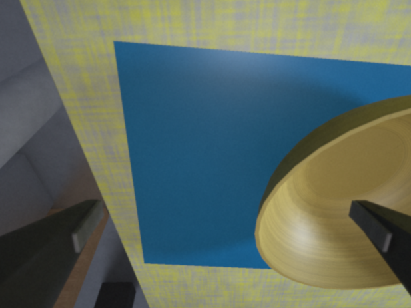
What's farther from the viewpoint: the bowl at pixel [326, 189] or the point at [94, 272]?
The point at [94, 272]
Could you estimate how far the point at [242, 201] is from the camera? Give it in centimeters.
26.6cm
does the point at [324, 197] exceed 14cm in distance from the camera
Yes
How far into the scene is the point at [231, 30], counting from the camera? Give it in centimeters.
16.5cm
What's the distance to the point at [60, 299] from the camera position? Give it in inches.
44.9in
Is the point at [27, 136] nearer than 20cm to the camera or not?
No
